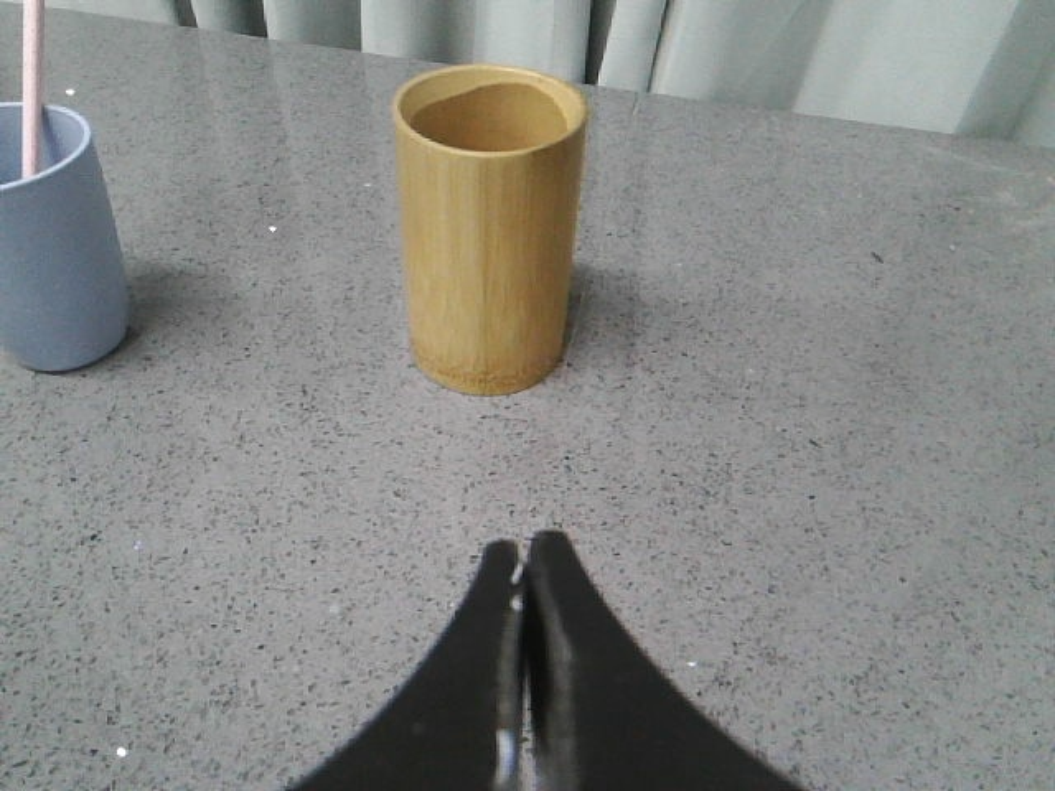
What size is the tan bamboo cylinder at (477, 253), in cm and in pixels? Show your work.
Real size ≈ 14.7 cm
Edges: (466, 391), (493, 66)
Size in pixels = √((493 - 466)² + (391 - 66)²) = 326 px
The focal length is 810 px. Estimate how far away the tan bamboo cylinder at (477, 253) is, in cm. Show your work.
Distance from the camera = focal length · real size / size in pixels = 810 · 14.7 / 326 = 36.5 cm
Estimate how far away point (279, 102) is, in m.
0.601
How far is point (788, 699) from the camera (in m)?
0.289
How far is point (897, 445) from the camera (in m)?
0.382
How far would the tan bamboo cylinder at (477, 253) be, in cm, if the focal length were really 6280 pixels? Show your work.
Distance from the camera = focal length · real size / size in pixels = 6280 · 14.7 / 326 = 283.2 cm
